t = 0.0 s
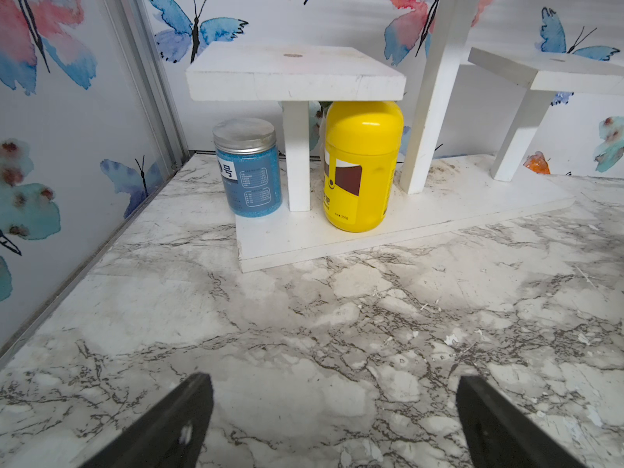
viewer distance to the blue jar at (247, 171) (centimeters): 26.9
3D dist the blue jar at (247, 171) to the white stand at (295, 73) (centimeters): 11.3
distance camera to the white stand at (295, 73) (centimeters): 17.7
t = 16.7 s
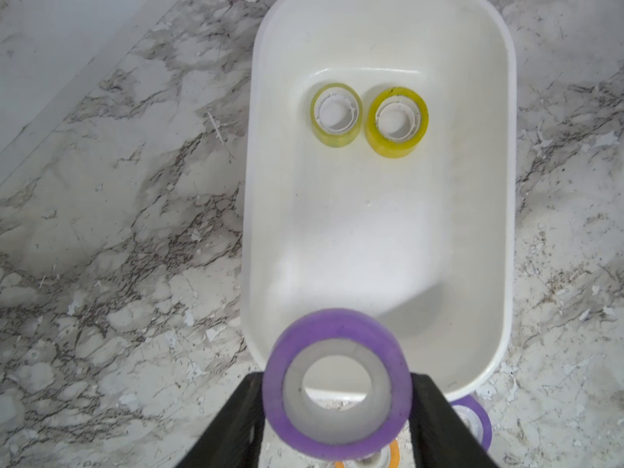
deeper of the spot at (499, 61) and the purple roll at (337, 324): spot at (499, 61)
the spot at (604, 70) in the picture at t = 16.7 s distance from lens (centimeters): 20.6
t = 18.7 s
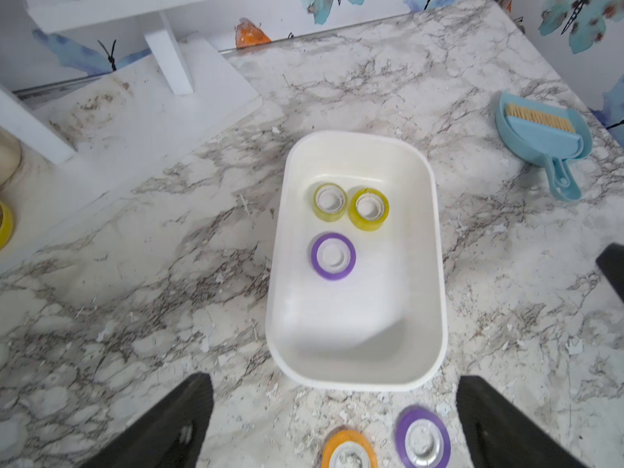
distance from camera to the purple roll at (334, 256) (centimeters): 30.2
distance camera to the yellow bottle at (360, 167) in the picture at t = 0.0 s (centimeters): 23.2
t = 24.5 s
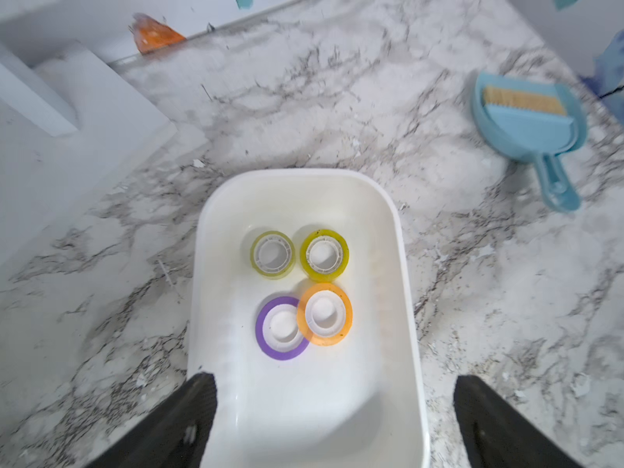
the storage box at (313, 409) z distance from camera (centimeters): 22.7
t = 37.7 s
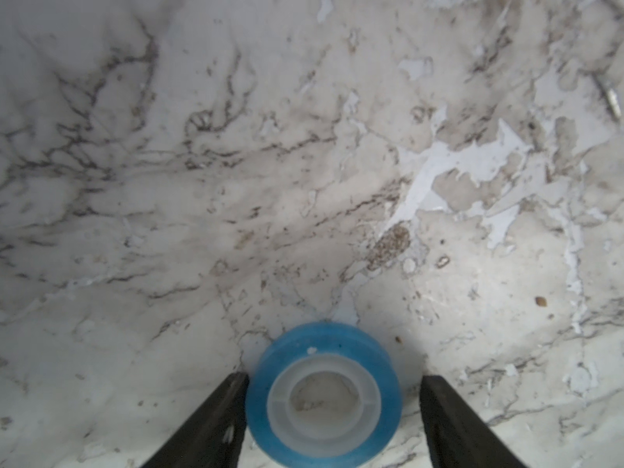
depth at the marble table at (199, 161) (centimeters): 8.6
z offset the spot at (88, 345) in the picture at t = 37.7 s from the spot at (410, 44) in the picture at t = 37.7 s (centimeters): 2.1
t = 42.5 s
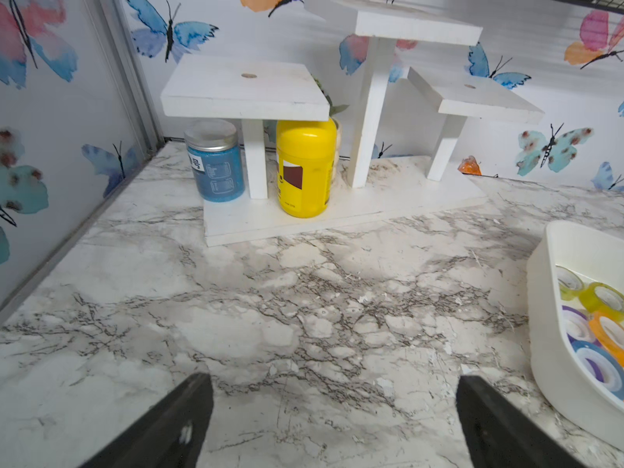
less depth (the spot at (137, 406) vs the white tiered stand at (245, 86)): spot at (137, 406)
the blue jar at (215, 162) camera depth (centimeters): 33.6
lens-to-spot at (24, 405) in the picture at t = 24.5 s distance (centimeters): 22.9
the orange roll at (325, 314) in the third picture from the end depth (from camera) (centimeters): 24.4
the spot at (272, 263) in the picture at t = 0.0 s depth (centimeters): 26.7
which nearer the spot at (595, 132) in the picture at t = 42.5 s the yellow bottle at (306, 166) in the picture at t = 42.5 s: yellow bottle at (306, 166) in the picture at t = 42.5 s
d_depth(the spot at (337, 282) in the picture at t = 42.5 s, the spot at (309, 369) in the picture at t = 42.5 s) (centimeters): 6.8
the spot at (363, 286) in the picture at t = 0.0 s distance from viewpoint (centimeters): 25.0
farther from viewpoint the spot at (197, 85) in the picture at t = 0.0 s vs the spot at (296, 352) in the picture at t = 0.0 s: spot at (296, 352) in the picture at t = 0.0 s
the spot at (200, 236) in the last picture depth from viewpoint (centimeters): 35.0
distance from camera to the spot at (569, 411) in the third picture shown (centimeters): 25.6
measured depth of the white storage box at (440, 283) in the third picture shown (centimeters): 23.1
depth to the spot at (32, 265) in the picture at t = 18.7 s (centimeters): 29.7
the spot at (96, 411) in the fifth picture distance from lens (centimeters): 10.2
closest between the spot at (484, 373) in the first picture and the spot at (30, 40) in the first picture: spot at (484, 373) in the first picture
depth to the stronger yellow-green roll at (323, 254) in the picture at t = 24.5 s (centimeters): 25.7
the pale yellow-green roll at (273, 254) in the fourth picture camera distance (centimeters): 25.3
